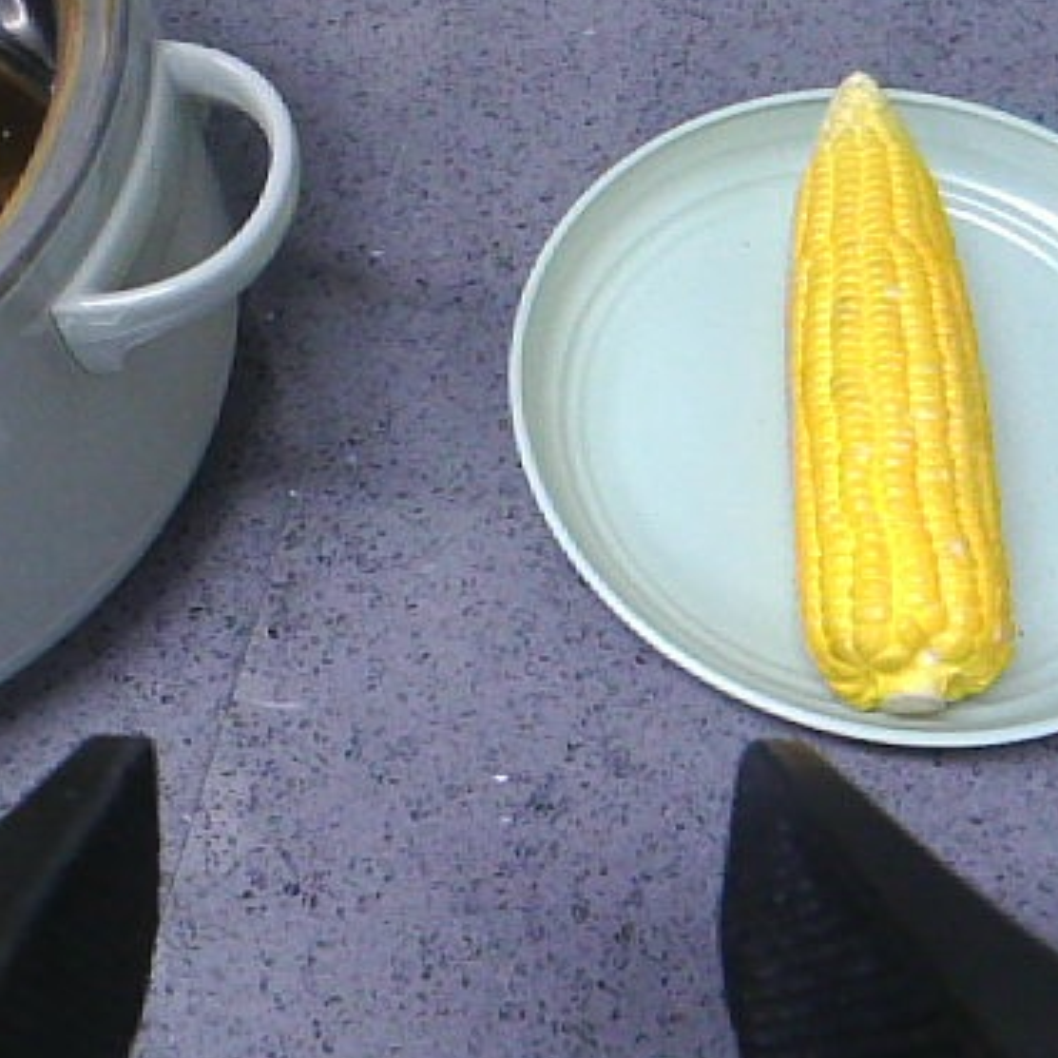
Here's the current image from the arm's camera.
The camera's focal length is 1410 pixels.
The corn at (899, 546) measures 4 centimeters across.
